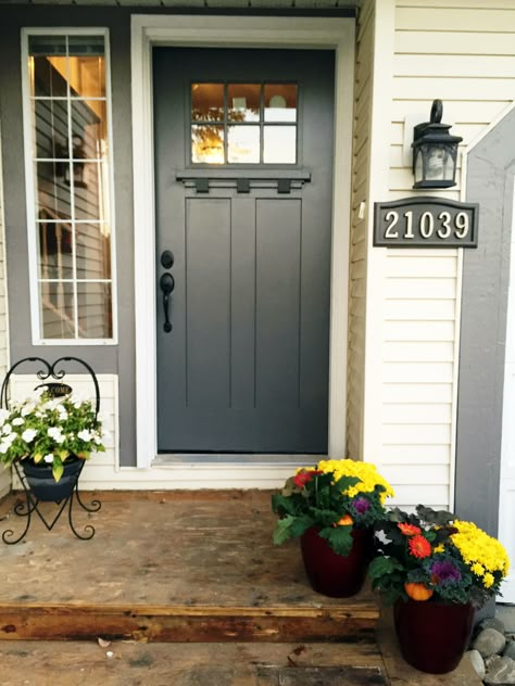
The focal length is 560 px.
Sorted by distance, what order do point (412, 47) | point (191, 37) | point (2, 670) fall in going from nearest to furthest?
point (2, 670), point (412, 47), point (191, 37)

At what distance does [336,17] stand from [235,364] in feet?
5.98

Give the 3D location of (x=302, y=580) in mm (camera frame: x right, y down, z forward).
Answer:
(178, 939, 2197)

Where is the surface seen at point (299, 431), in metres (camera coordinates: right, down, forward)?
(0.23, 0.49, 3.11)

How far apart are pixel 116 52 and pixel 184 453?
6.91 ft

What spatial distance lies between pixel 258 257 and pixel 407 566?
1.74 m

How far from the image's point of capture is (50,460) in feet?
7.68

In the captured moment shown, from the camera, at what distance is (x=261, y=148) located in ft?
9.65

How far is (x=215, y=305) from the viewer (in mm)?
3043

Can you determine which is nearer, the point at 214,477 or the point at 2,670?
the point at 2,670

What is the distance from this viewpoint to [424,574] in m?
1.82

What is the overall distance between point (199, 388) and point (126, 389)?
400 mm

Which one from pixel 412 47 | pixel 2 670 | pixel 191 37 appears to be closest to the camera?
pixel 2 670

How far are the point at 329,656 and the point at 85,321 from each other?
195 cm

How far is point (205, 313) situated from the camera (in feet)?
10.00

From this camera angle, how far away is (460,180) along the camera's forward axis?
235cm

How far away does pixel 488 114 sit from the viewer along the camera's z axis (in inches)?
92.0

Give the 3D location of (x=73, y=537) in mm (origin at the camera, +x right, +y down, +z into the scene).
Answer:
(-827, 876, 2496)

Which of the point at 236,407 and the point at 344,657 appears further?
the point at 236,407

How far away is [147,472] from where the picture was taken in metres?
2.96

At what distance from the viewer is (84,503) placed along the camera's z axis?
285 cm

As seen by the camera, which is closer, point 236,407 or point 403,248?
point 403,248

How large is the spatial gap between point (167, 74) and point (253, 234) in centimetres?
94
